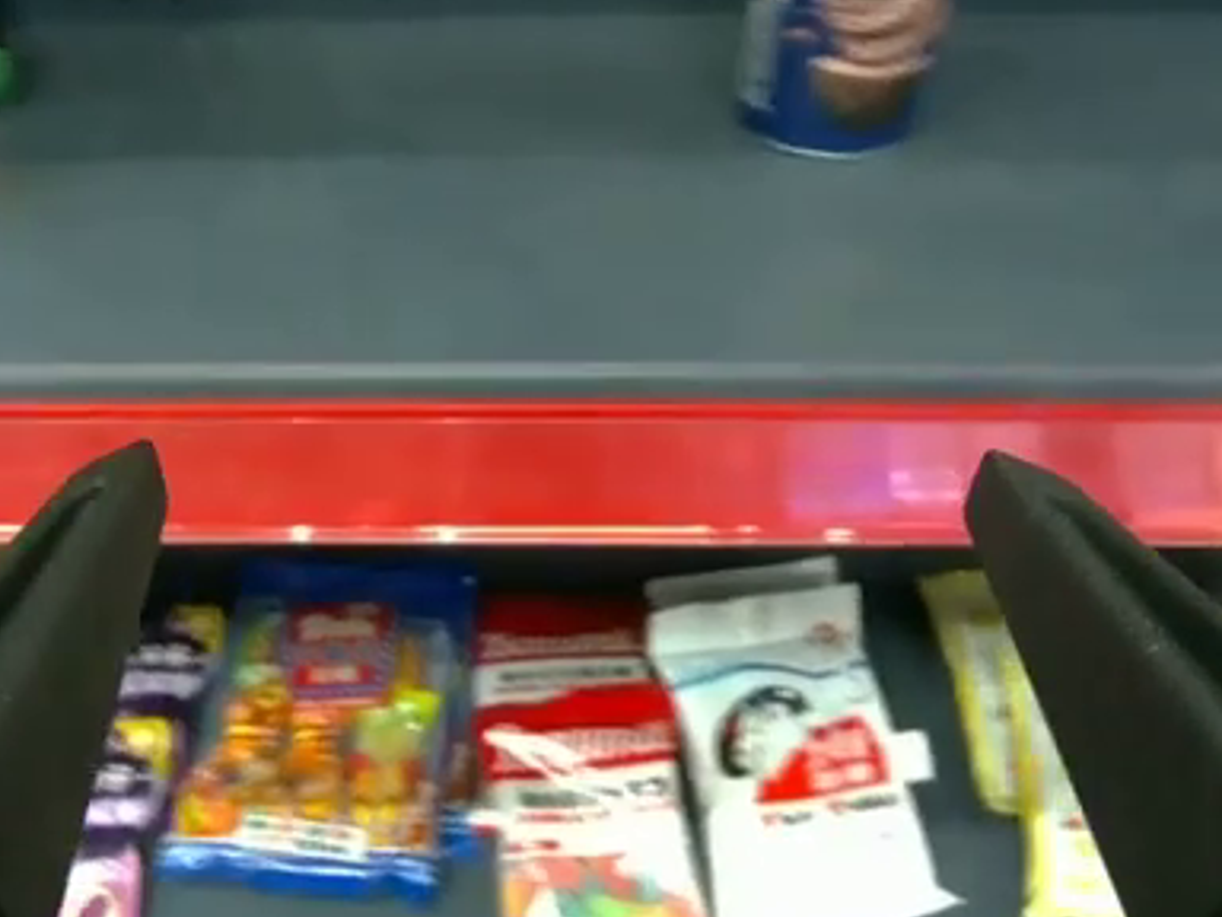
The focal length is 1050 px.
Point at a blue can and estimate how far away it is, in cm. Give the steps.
Pixel: (848, 17)
Edge pixels: (743, 47), (934, 47)
Apparent size = 934 - 743 = 191 px
Physical size: about 6.7 cm
Depth = focal length * physical size / apparent size = 1050 * 6.7 / 191 = 36.8 cm
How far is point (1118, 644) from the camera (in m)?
0.10
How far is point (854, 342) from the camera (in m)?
0.30
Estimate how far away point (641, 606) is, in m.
0.74
